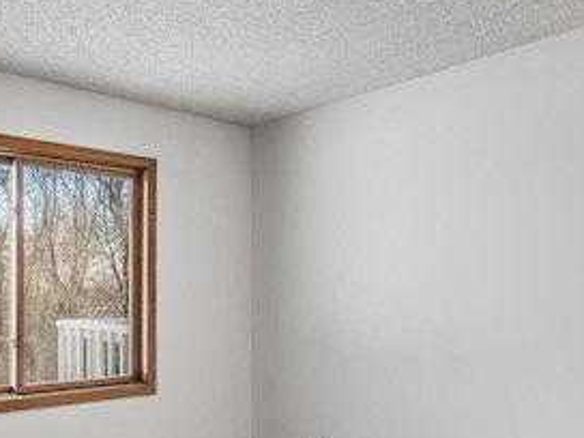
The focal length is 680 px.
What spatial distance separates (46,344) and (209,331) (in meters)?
1.14

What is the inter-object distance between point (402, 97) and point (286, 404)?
1999mm

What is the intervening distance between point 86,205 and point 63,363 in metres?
0.94

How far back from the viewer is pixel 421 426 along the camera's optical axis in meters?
3.67

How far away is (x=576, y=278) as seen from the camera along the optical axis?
3221mm

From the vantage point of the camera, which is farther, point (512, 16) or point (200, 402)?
point (200, 402)

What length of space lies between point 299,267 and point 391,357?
34.4 inches

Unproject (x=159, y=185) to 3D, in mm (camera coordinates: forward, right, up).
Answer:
(4174, -823, 202)

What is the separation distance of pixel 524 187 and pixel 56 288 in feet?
8.08

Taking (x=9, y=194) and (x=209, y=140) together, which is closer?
(x=9, y=194)

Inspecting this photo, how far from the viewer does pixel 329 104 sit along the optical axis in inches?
170

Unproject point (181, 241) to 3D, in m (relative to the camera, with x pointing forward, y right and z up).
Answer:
(4.28, -0.71, -0.15)

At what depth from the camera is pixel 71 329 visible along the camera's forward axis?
378 cm

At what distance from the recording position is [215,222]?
4509 mm

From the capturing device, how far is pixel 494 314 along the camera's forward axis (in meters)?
3.47

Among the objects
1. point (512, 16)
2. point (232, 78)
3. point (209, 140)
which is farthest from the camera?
point (209, 140)

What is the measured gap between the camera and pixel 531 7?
3.07m

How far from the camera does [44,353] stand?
11.8 ft

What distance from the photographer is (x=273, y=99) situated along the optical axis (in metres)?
4.18

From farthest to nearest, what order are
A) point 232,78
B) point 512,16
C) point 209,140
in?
point 209,140 > point 232,78 > point 512,16

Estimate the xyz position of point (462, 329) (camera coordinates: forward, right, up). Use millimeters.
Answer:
(3577, 835, -567)

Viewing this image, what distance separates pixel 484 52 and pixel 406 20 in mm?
619

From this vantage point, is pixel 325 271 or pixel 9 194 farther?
pixel 325 271
